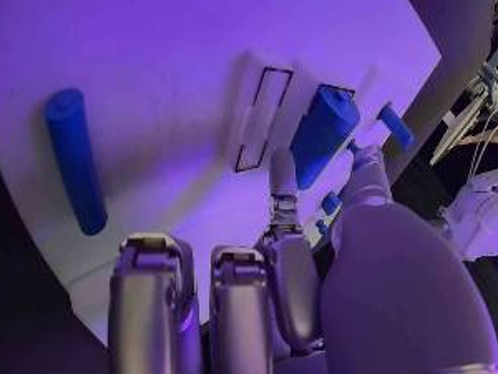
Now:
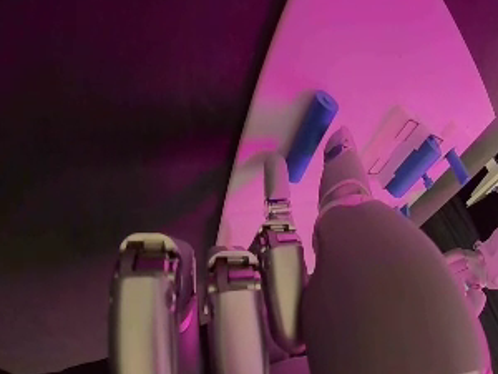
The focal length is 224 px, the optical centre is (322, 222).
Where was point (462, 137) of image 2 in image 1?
[396, 86]
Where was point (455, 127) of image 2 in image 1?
[381, 72]
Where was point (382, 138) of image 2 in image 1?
[239, 113]
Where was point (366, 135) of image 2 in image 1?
[209, 117]
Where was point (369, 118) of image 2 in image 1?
[197, 91]
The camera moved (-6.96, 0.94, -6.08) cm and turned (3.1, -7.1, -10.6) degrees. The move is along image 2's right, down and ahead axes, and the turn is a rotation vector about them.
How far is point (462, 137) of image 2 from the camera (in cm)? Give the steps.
Match in image 1: (396, 86)
Lens distortion: too large to triangulate
Depth ≈ 27.7 cm
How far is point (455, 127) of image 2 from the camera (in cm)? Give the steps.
Match in image 1: (381, 72)
Lens distortion: too large to triangulate
Depth ≈ 24.0 cm
